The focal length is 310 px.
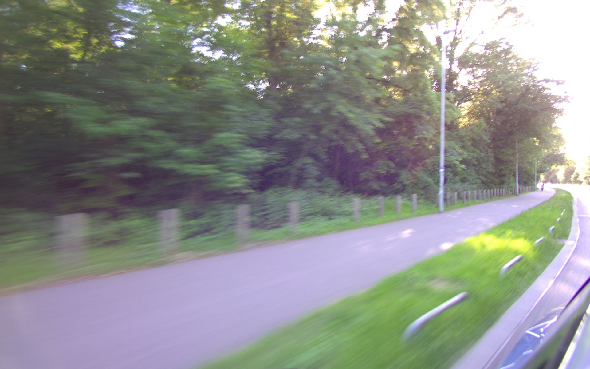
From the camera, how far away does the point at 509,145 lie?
32638 millimetres

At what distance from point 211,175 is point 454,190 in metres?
19.1

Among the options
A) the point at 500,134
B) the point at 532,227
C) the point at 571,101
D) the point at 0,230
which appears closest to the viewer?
the point at 0,230

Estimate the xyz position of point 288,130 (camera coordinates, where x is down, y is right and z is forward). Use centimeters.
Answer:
(-180, -9, 1142)

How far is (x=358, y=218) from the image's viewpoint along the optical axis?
10644 millimetres

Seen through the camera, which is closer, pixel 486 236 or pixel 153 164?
pixel 153 164

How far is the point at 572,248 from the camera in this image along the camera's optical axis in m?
7.15

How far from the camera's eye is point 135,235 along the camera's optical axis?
6458 millimetres

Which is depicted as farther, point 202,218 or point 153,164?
point 202,218

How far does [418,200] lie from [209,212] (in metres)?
13.3

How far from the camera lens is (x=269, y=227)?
898 centimetres

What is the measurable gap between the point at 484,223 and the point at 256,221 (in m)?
8.41

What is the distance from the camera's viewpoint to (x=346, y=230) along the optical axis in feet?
29.7

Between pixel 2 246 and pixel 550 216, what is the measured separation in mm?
16102

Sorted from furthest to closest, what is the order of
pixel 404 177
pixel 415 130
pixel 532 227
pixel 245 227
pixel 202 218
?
pixel 404 177 > pixel 415 130 > pixel 532 227 > pixel 245 227 > pixel 202 218

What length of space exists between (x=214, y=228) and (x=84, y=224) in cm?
288

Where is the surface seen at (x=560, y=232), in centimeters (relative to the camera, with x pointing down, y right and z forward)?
(143, 779, 883)

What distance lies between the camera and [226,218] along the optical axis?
834 centimetres

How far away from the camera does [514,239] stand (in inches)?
282

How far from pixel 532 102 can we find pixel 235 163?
32728mm

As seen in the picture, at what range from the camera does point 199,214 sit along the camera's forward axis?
8230mm

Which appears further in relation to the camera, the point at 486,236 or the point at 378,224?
the point at 378,224

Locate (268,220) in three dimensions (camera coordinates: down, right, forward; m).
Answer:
(1.09, -0.66, 8.77)
